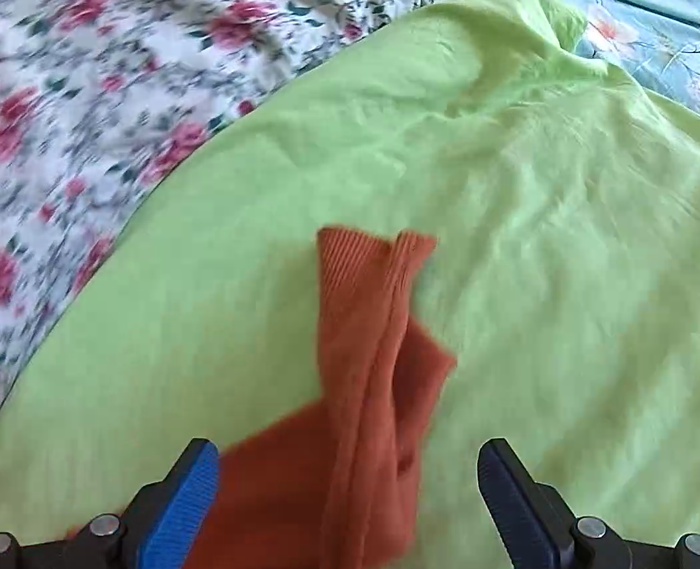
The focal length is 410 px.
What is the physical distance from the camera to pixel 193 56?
0.238 m

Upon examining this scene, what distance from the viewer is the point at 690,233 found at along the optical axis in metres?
0.173

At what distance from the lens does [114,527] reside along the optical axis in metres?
0.063

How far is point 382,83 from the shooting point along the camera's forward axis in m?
0.264

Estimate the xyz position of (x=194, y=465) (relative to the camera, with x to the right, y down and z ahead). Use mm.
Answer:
(-39, 44, 90)

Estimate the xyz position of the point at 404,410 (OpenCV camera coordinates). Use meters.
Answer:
(0.024, 0.055, 0.176)

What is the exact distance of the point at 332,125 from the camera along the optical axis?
0.893 ft

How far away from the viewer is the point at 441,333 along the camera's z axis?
0.209m

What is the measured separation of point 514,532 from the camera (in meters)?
0.076

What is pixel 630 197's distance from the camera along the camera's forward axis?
0.197m

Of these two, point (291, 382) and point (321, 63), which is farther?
point (321, 63)

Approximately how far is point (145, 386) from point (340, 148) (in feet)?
0.736

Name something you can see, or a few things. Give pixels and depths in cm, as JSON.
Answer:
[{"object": "green sheet", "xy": [616, 295], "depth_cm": 17.5}]

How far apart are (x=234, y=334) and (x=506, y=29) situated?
29.1 cm

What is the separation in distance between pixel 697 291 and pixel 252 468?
263 millimetres

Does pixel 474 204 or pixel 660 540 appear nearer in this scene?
pixel 660 540

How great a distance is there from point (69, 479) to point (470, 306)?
14.22 inches

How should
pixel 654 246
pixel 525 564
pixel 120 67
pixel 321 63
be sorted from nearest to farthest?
pixel 525 564, pixel 654 246, pixel 120 67, pixel 321 63
